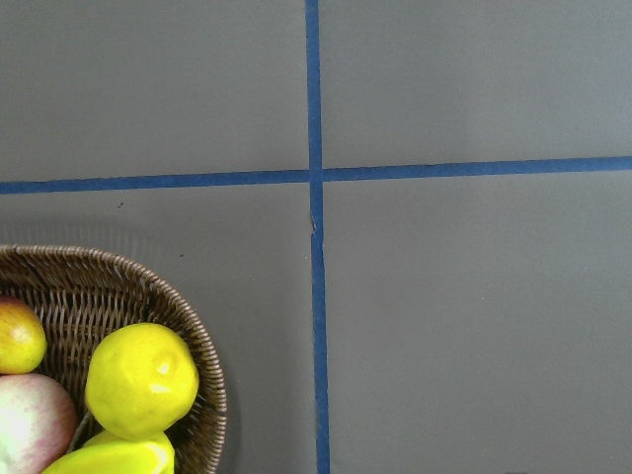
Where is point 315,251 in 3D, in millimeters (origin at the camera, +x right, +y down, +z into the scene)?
(-1, 12, 359)

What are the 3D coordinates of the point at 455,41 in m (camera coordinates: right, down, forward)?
(0.107, -0.149, 0.351)

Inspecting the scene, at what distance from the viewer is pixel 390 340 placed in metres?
0.355

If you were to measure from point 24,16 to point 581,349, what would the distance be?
519mm

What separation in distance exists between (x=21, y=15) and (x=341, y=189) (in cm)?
30.2

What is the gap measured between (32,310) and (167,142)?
16.5 centimetres

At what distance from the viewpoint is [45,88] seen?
1.226ft

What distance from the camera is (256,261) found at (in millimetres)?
361

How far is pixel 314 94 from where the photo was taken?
1.177 ft

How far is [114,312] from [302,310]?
0.149 metres

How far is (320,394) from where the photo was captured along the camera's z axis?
358 mm

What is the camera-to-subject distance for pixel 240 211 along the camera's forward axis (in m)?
0.362

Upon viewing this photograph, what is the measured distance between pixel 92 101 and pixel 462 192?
30.5 cm

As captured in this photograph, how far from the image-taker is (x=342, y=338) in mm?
358

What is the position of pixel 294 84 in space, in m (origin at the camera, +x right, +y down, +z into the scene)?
(-0.018, -0.119, 0.359)

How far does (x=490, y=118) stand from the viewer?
350 mm

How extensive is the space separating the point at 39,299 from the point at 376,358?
0.273 meters

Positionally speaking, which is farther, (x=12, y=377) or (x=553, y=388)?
(x=553, y=388)

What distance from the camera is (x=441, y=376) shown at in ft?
1.158
